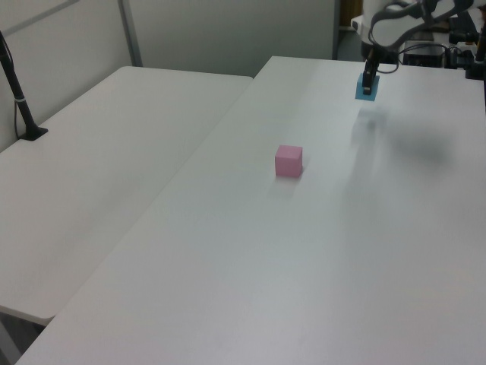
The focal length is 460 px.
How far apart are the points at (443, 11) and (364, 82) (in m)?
0.36
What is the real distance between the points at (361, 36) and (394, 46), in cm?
17.8
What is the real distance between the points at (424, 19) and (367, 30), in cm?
22.2
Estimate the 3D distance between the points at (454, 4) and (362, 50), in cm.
35.3
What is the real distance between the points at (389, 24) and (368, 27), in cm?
15.1
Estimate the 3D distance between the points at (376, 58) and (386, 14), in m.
0.22
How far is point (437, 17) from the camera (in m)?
1.04
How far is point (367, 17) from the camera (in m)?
1.24
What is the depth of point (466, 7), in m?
1.00
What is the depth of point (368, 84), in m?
1.37
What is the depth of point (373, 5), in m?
1.20
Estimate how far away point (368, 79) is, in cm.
135.3
